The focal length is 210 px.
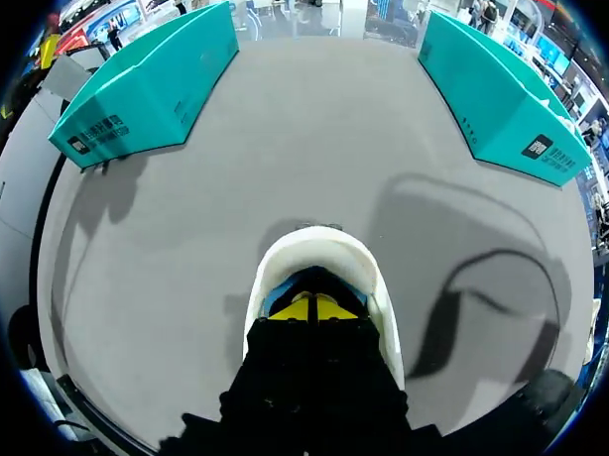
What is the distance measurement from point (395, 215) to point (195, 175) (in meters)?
0.228

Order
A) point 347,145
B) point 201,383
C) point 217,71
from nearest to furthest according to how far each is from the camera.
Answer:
point 201,383
point 347,145
point 217,71

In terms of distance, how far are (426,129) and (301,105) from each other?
17.7 cm

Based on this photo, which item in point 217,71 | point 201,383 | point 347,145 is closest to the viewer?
point 201,383

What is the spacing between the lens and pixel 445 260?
177mm

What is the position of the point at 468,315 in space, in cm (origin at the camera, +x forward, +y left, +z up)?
(15.5, -16.9, -9.4)

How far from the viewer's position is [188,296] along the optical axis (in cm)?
18.0

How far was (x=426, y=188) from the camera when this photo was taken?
0.202 metres

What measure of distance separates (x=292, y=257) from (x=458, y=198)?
0.682 feet

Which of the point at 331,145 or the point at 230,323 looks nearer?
the point at 230,323

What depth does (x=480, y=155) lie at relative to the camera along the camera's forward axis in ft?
0.665

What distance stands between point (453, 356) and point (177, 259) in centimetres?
30.6

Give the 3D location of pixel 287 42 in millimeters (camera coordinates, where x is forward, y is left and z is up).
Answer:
(331, 44, 412)

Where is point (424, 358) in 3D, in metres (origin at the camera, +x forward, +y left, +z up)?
(0.148, -0.112, -0.126)

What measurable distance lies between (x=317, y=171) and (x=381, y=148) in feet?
0.273

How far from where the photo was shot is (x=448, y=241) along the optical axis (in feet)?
0.599

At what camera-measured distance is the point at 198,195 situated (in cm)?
21.4

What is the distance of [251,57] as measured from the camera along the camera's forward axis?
31.3 centimetres

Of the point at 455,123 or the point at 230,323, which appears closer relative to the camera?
the point at 230,323

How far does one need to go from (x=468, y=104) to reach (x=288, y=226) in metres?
0.308

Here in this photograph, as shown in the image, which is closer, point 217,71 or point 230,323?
point 230,323

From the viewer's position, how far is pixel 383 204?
19.9 cm

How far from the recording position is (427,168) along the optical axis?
0.691 feet
